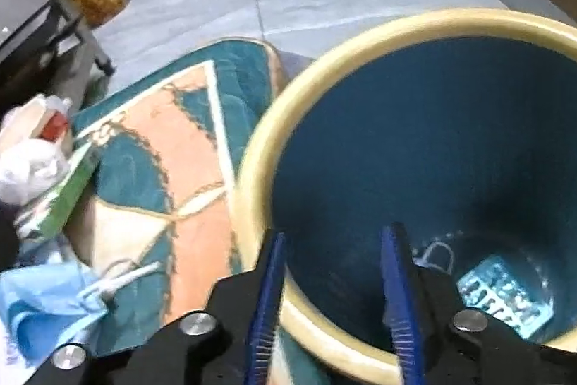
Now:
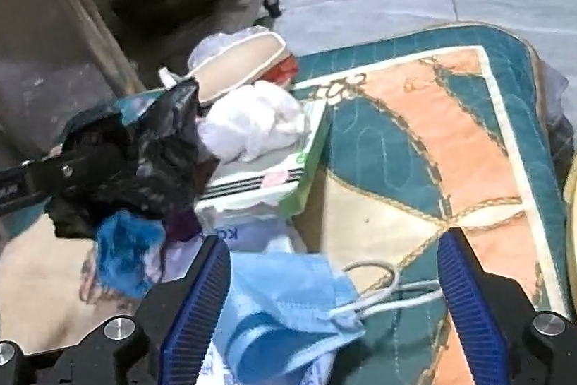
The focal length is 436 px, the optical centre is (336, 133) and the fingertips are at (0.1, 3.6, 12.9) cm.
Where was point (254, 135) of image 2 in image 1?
[19, 184]
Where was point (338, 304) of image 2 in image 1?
[86, 292]
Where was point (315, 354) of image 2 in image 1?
[73, 332]
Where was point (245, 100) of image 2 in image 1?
[9, 159]
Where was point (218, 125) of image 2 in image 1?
[0, 181]
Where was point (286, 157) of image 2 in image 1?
[48, 194]
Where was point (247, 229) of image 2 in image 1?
[37, 252]
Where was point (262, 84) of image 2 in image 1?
[26, 142]
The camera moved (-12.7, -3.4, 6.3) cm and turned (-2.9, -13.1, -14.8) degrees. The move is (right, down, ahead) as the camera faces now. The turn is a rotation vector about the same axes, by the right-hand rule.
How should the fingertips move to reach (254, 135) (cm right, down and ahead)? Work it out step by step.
Same point in image 1: (19, 184)
Lens distortion: too large to triangulate
Depth: about 26.0 cm
Right of the camera = (x - centre x) * depth / focal length = (254 - 336) * 26.0 / 436 = -4.9 cm
Down from the camera = (y - centre y) * depth / focal length = (135 - 133) * 26.0 / 436 = 0.1 cm
From the fingertips = (right, down, depth) - fingertips = (-4.9, 0.1, 26.0) - (0.1, 3.6, 12.9) = (-5.0, -3.5, 13.1) cm
Between the fingers? no
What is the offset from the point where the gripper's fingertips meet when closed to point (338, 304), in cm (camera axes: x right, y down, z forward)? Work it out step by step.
Same point in image 1: (86, 292)
Lens distortion: too large to triangulate
Depth: about 21.0 cm
Right of the camera: about 0.1 cm
Down from the camera: about 8.7 cm
From the fingertips = (right, down, depth) - fingertips = (0.1, 8.7, 21.0) - (0.1, 3.6, 12.9) = (0.0, 5.1, 8.1) cm
Between the fingers? no
